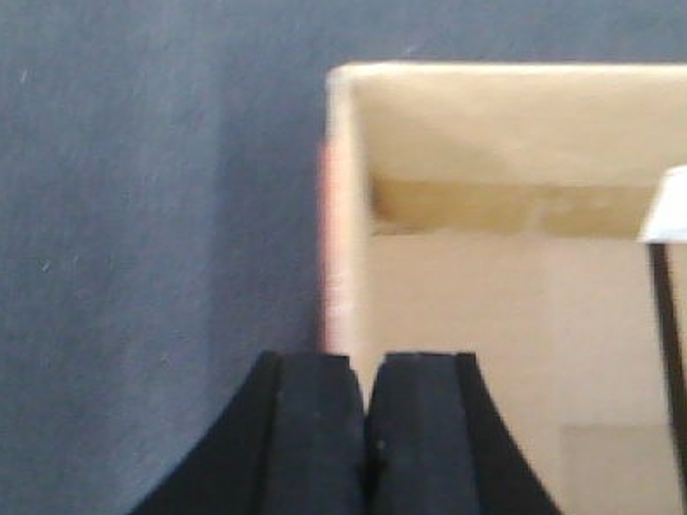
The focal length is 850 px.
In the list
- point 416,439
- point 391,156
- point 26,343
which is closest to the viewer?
point 416,439

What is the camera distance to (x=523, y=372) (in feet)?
1.020

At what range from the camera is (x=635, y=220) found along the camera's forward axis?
0.298 meters

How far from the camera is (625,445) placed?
30.4cm

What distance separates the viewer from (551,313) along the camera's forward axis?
1.026ft

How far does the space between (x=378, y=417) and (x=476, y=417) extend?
0.035 ft

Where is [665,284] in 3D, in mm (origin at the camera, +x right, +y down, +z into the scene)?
(118, 10, 316)

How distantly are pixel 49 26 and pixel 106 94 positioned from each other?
1.62 inches

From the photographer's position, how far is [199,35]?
0.358 m

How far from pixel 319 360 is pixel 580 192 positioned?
19.7 cm

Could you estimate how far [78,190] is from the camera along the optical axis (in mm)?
342

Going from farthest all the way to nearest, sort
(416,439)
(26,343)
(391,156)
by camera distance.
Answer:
(26,343)
(391,156)
(416,439)

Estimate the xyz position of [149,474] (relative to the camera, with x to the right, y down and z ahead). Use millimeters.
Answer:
(-69, 77, 319)

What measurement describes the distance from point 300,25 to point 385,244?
10.6 centimetres

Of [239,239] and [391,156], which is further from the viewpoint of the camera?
[239,239]

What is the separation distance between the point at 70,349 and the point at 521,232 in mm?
174

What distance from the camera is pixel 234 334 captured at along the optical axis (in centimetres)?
32.8

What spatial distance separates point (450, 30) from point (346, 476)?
0.303 m

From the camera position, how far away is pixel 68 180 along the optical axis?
0.342 m

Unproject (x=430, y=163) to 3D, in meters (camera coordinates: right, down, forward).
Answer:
(0.027, -0.030, 0.268)

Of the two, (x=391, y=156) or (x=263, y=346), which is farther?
(x=263, y=346)

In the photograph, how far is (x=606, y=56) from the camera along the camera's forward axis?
14.13 inches

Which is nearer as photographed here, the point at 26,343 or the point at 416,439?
the point at 416,439
